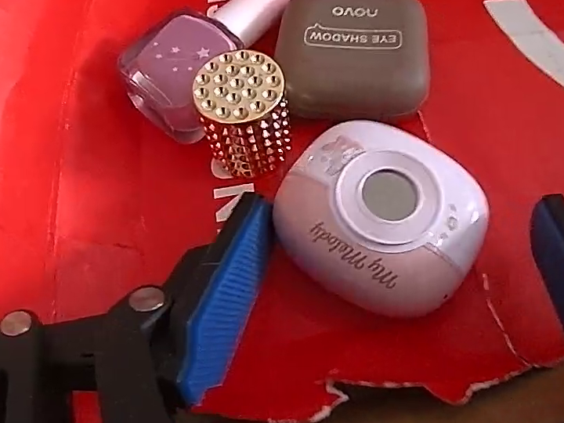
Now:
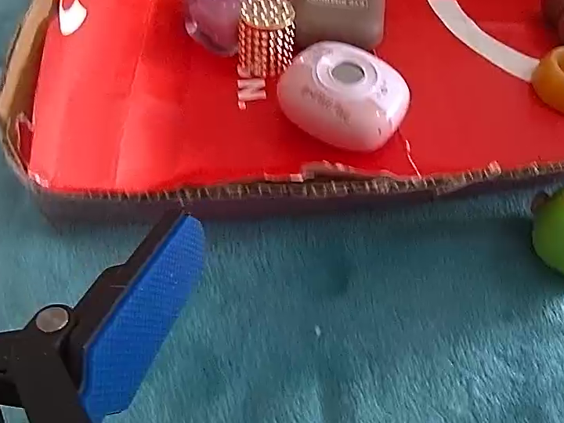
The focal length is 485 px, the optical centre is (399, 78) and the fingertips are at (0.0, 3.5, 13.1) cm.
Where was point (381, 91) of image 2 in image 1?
[447, 226]
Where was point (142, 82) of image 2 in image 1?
[68, 218]
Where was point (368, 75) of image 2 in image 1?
[424, 195]
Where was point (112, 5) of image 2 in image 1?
[15, 92]
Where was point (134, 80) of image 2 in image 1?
[54, 217]
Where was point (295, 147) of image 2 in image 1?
[313, 307]
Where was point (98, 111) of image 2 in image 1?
[1, 292]
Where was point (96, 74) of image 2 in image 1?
out of view
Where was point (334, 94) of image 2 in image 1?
[370, 243]
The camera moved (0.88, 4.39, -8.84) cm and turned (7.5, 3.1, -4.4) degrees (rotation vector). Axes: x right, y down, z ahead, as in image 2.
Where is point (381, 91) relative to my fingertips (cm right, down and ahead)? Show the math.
Same point in image 1: (447, 226)
Lens distortion: small
With the camera's turn undone = (447, 226) rotated by (-7.5, -3.1, 4.4) degrees = (408, 300)
Parallax in y = 300 - 91 = 209 px
Pixels from centre = 300 - 78 = 222 px
Depth = (focal length × move down - pixels from centre × move ahead) / parallax = (485 × 4.39 - 222 × (-8.84)) / 209 = (2129.15 - (-1962.48)) / 209 = 4091.63 / 209 = 19.6 cm
Right of the camera = (x - centre x) × depth / focal length = (381 - 399) × 19.6 / 485 = -0.7 cm
Down from the camera = (y - centre y) × depth / focal length = (91 - 78) × 19.6 / 485 = 0.5 cm
Offset = (right, down, depth) - fingertips = (-0.7, 0.5, 19.6) - (0.0, 3.5, 13.1) = (-0.7, -3.0, 6.5) cm
Would closing now pinch that exact spot? no
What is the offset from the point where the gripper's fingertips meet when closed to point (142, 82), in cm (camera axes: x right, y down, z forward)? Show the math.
Same point in image 1: (68, 218)
Lens distortion: too large to triangulate
Estimated depth ≈ 18.5 cm
Right of the camera ≈ -10.9 cm
Down from the camera ≈ 0.2 cm
Offset = (right, down, depth) - fingertips = (-10.9, 0.2, 18.5) - (0.0, 3.5, 13.1) = (-10.9, -3.3, 5.4) cm
Would closing now pinch that exact spot? no
